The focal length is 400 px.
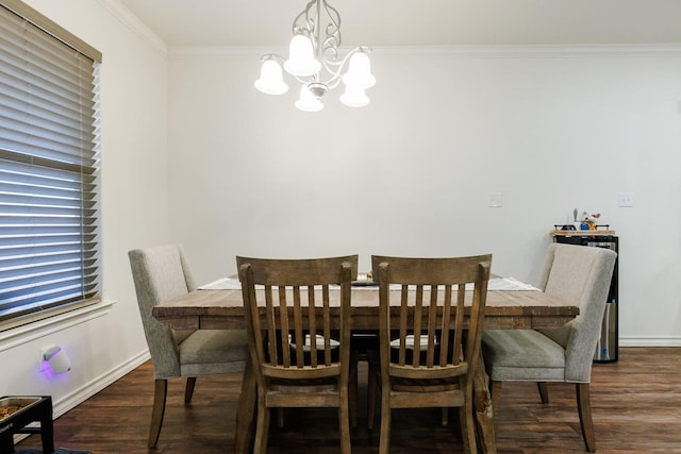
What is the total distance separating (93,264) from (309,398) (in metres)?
1.78

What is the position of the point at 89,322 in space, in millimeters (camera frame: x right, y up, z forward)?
(-1515, -579, 2416)

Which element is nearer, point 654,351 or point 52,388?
point 52,388

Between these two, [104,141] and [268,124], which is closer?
[104,141]

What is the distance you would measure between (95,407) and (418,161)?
2.82m

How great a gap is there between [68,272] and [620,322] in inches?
161

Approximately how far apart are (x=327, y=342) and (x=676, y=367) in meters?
2.87

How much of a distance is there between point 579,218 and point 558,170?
1.44 ft

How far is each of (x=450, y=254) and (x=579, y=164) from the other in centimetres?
132

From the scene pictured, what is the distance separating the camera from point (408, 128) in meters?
3.39

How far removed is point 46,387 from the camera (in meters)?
2.06

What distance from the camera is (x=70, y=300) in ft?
7.55

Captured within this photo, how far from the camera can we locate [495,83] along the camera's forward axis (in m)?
3.39

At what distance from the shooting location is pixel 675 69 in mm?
3348

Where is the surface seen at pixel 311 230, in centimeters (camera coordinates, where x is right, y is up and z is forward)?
(-25, -3, 341)

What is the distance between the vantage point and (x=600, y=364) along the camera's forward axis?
2.94 metres

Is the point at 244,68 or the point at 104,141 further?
the point at 244,68

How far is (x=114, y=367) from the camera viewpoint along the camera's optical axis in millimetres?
2629

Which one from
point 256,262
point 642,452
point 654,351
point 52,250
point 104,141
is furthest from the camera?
point 654,351

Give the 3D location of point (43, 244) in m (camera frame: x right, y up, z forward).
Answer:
(-1.56, -0.09, 2.10)

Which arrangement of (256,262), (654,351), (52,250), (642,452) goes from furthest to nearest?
(654,351), (52,250), (642,452), (256,262)

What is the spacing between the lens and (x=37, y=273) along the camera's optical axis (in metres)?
2.06

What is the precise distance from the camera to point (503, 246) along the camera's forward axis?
3389 millimetres
